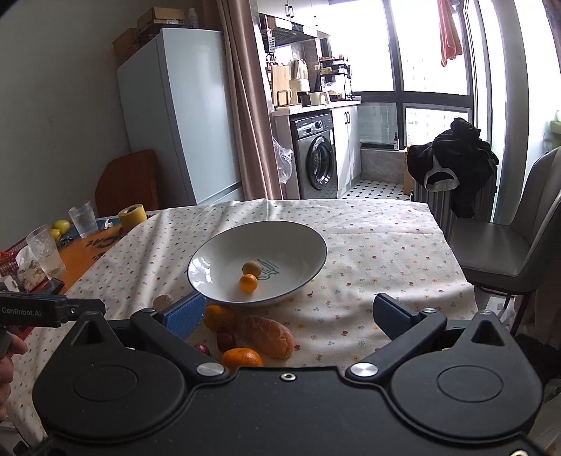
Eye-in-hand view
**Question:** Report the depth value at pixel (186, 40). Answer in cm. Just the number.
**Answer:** 91

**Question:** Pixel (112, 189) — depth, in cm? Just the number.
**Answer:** 116

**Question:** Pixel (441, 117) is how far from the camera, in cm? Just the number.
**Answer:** 223

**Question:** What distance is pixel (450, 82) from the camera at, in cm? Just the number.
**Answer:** 194

